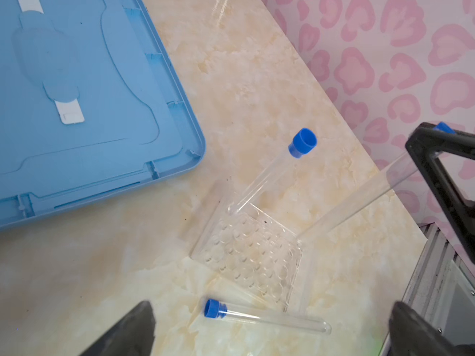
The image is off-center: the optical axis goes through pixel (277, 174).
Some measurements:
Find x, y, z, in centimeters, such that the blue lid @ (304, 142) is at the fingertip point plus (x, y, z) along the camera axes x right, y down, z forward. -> (2.5, -7.3, 8.0)
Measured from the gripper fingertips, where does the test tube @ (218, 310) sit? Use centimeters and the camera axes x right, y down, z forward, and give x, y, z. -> (-4.9, 7.5, 15.0)
